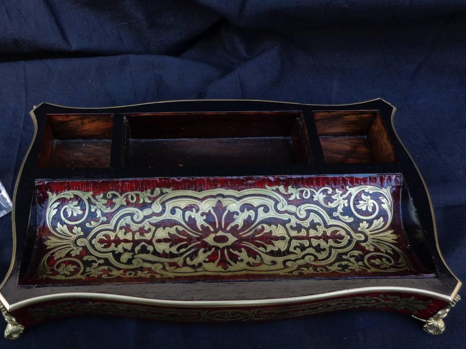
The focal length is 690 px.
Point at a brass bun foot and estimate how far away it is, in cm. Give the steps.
Location: (439, 319)
Opposite edges: (428, 333), (459, 295)
Size in the image = sqrt((459 - 428)^2 + (333 - 295)^2) = 49 px
Real size ≈ 3.7 cm
Depth = focal length * real size / size in the image = 690 * 3.7 / 49 = 52.1 cm
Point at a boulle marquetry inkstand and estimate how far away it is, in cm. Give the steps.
Location: (221, 217)
Opposite edges: (14, 213), (432, 217)
Size in the image = sqrt((432 - 14)^2 + (217 - 213)^2) = 418 px
Real size ≈ 32.9 cm
Depth = focal length * real size / size in the image = 690 * 32.9 / 418 = 54.3 cm
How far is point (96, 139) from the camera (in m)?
0.60
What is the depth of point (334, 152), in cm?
59.1
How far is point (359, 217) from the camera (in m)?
0.55
